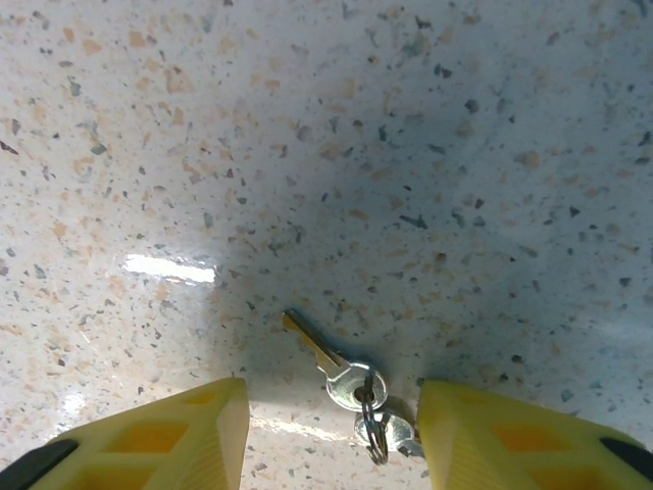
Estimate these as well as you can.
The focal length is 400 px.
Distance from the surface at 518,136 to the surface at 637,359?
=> 0.053 m
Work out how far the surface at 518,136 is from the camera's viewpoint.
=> 0.069 m
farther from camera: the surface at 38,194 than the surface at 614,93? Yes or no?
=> Yes
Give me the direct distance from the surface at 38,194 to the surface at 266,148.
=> 0.053 m
